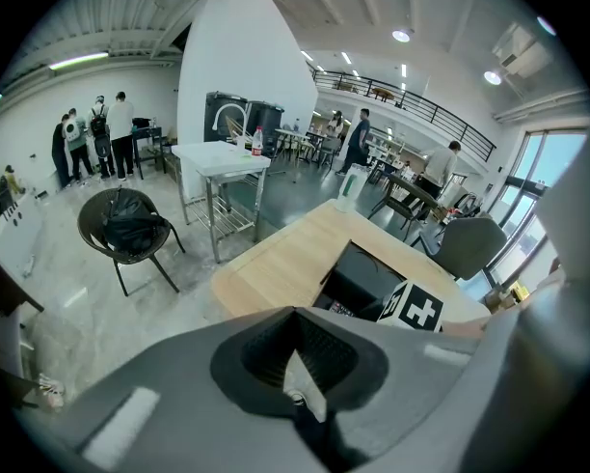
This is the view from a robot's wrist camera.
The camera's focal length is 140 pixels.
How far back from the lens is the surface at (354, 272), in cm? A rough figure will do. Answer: about 33 cm
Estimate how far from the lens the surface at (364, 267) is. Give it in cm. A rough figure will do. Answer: about 36 cm
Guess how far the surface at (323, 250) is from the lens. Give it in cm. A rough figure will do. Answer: about 47 cm
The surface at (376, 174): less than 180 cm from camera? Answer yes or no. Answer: no
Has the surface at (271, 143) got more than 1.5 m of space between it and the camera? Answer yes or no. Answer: yes
